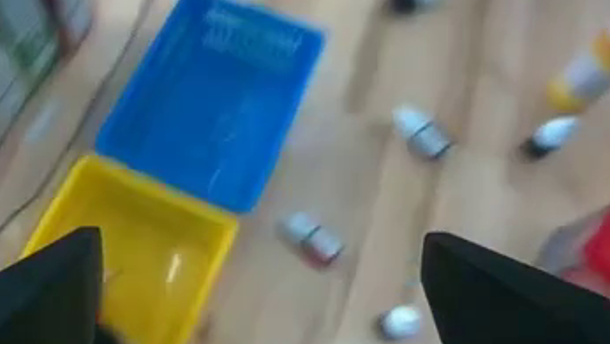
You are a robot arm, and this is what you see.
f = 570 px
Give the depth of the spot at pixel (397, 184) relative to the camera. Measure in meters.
0.446
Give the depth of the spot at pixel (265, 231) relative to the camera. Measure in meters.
0.415
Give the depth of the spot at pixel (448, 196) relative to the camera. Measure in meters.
0.449
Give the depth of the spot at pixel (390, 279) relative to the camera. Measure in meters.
0.416
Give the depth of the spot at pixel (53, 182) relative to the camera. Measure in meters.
0.402
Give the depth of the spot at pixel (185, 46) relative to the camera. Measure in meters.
0.444
